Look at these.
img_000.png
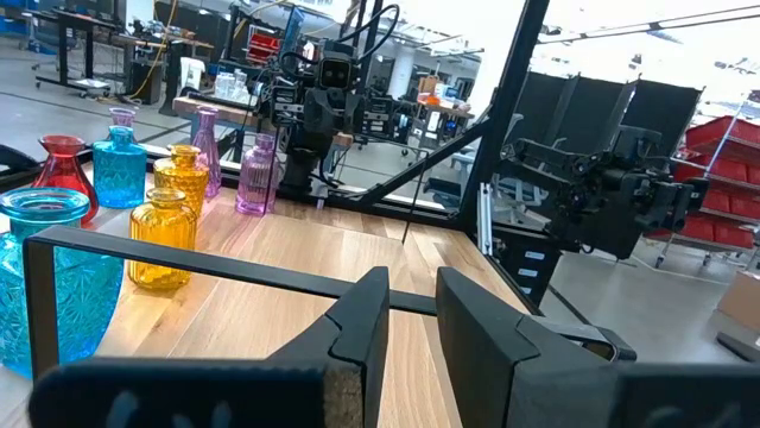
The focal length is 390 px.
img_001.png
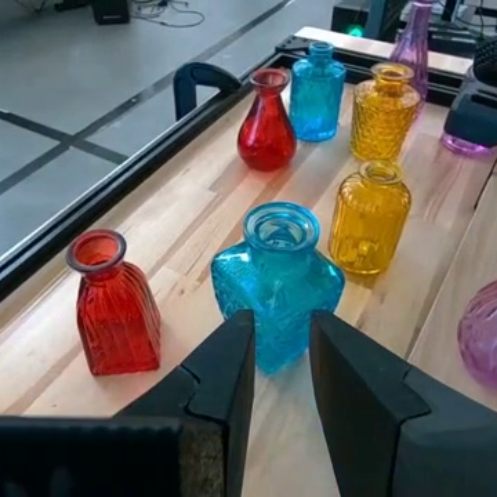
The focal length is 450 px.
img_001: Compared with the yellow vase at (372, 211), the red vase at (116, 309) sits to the left in the photo.
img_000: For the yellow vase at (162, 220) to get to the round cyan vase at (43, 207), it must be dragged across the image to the left.
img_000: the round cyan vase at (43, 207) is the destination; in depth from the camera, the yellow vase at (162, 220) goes closer
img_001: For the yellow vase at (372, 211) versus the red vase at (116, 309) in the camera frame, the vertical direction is up.
